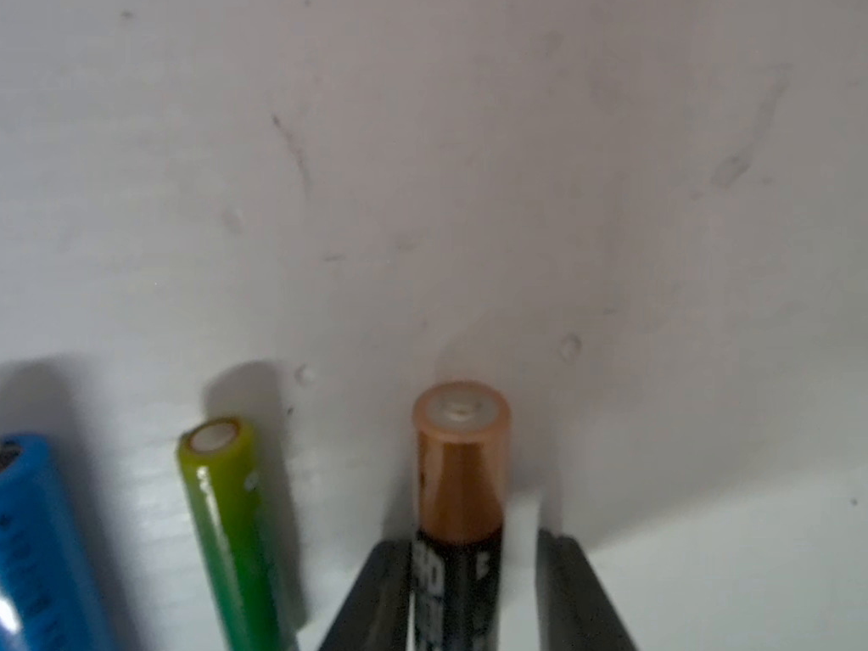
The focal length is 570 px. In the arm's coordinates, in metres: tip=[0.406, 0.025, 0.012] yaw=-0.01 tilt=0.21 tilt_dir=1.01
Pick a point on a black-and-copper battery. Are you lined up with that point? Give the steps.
Black-and-copper battery: pixel (459, 485)
Going straight down, the gripper lands at: (470, 568)
Offset right in the image ≈ -0.003 m
Offset up in the image ≈ 0.026 m
Image right, in the arm's axes = (cos(yaw), sin(yaw)) = (cos(-0.01), sin(-0.01)) = (1.000, -0.010)
Image up, in the arm's axes = (-sin(yaw), cos(yaw)) = (0.010, 1.000)
Move = offset right × image right + offset up × image up = -0.003 × (1.000, -0.010) + 0.026 × (0.010, 1.000) = (-0.003, 0.026) m
New position = tip + move = (0.406, 0.025) + (-0.003, 0.026) = (0.403, 0.051) m
Distance to move = √((-0.003)² + 0.026²) = 0.026 m
Lined up (within 0.02 m)? 0.026 ≥ 0.02, so no
